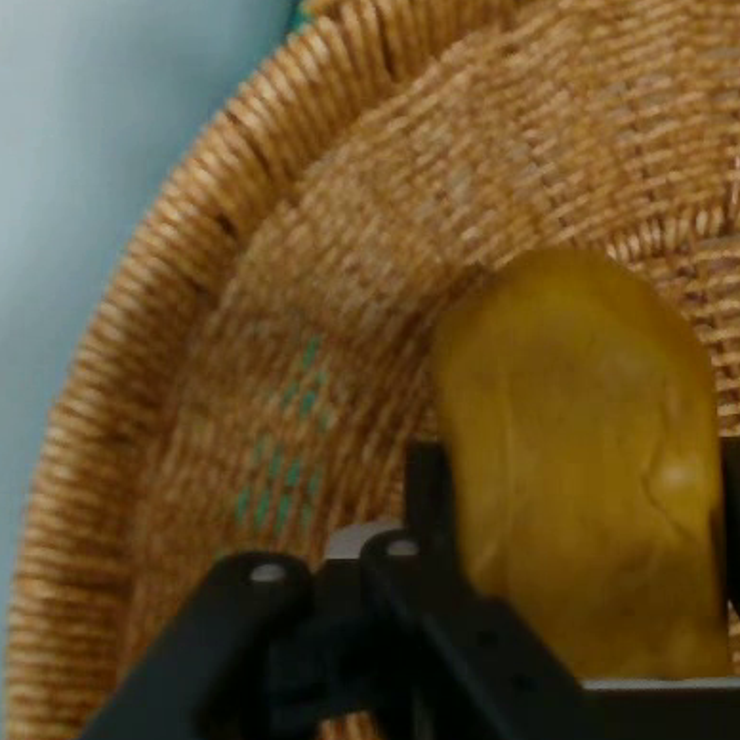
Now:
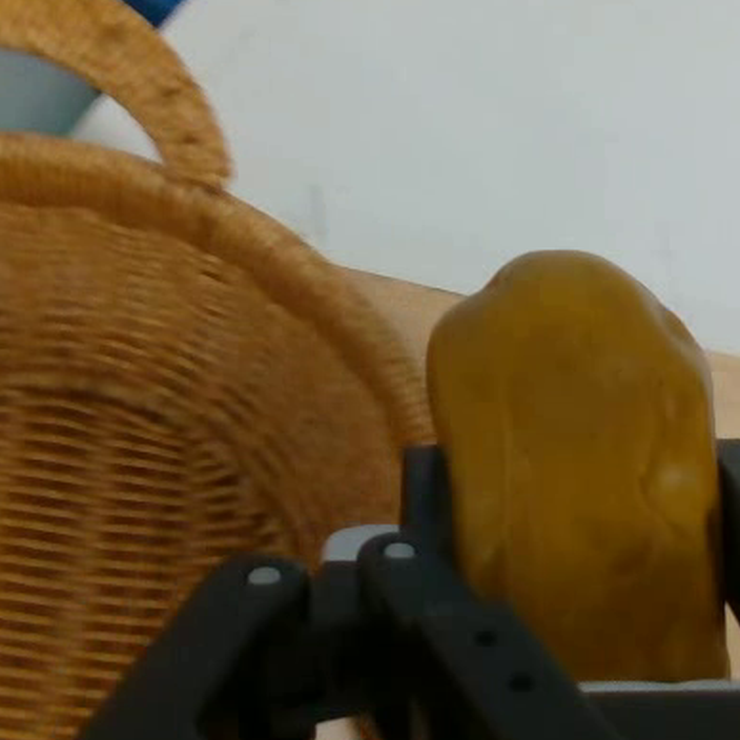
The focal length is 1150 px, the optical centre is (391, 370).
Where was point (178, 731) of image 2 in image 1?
on the gripper
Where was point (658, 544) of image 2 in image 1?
moved
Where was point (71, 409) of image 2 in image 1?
[721, 259]
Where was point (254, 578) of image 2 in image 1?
on the gripper
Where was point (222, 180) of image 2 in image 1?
out of view
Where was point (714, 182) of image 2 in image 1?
out of view
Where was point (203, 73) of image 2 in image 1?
out of view
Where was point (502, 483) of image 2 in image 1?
moved
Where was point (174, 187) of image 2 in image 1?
out of view
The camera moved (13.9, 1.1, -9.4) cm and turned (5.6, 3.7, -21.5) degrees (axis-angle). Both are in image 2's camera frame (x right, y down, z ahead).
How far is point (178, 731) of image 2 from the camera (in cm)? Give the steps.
In image 1: it moves with the camera, so can't triangulate
Depth ≈ 11.0 cm
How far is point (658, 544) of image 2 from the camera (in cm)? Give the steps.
In image 1: it moved, so can't triangulate
Depth ≈ 15.9 cm
